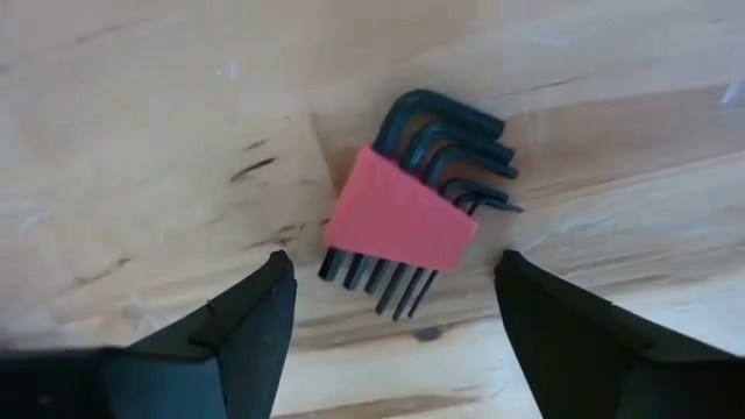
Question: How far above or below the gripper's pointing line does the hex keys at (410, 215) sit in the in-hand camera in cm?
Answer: up by 2.0 centimetres

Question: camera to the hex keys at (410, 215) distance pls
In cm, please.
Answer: 9.9 centimetres

